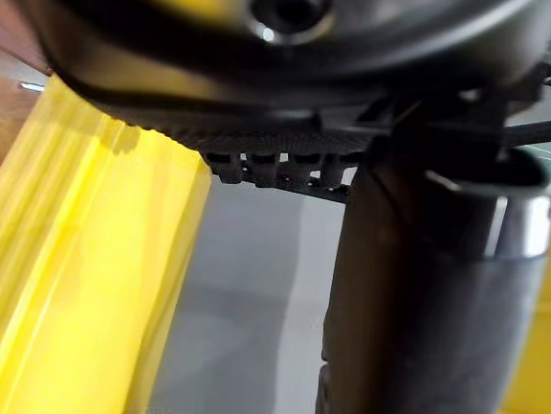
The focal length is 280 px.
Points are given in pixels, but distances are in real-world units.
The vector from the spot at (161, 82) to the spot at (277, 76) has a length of 21 millimetres.
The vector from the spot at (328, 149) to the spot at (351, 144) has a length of 7 millimetres.
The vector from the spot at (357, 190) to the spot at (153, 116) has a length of 44 millimetres.
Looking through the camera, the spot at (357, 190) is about 61 millimetres away.
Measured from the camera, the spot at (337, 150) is 71 millimetres away.
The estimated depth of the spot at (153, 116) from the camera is 59 millimetres.
